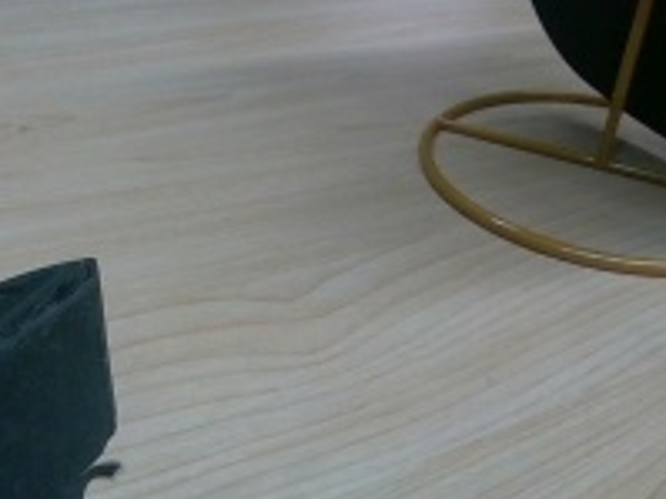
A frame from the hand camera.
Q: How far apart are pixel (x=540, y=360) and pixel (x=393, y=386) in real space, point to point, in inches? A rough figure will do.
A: 2
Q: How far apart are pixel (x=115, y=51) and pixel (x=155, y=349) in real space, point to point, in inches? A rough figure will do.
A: 10
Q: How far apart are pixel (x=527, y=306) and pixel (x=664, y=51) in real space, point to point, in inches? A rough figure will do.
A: 5
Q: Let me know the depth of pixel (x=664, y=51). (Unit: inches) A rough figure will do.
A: 11
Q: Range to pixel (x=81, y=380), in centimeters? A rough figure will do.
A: 9
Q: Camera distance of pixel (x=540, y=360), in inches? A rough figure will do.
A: 8
